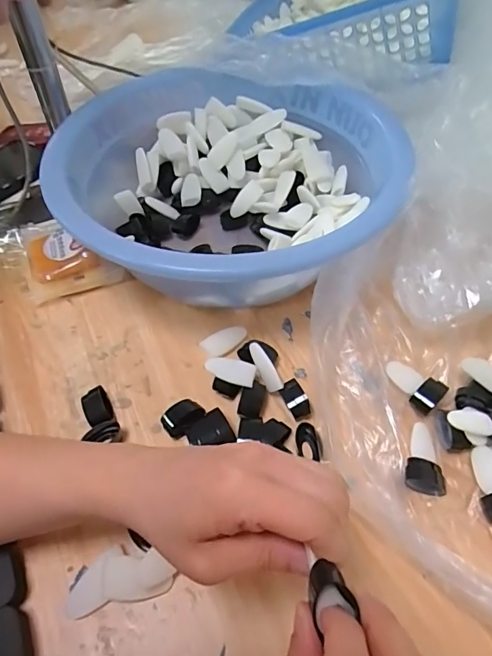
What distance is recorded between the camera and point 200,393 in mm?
396

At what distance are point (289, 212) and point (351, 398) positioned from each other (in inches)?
8.84

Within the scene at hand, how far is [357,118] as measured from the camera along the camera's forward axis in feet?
1.658

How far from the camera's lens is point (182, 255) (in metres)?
0.352

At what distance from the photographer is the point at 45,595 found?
1.008 ft

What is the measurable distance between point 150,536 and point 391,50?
1.841 ft

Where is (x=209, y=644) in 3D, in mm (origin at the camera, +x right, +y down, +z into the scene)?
(-23, 199, 289)

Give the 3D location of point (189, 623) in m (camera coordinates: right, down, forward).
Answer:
(-0.036, 0.191, 0.296)

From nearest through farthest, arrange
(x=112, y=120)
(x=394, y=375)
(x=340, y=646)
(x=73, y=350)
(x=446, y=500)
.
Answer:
(x=340, y=646)
(x=446, y=500)
(x=394, y=375)
(x=73, y=350)
(x=112, y=120)

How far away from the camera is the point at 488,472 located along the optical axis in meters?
0.331

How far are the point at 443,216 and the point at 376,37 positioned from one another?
0.250m

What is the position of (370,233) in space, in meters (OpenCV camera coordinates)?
(0.101, -0.076, 0.371)

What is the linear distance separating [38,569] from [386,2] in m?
0.610

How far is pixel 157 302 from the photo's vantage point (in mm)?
466

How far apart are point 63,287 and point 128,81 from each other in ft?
0.922

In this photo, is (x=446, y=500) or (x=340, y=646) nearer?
(x=340, y=646)

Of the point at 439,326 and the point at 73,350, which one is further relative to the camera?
the point at 73,350

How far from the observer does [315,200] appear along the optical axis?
1.675ft

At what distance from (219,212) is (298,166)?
0.354ft

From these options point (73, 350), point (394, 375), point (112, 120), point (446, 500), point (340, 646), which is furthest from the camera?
point (112, 120)

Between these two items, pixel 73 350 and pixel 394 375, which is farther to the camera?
pixel 73 350

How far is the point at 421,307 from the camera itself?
411 millimetres

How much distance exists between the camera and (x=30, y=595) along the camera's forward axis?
307 millimetres
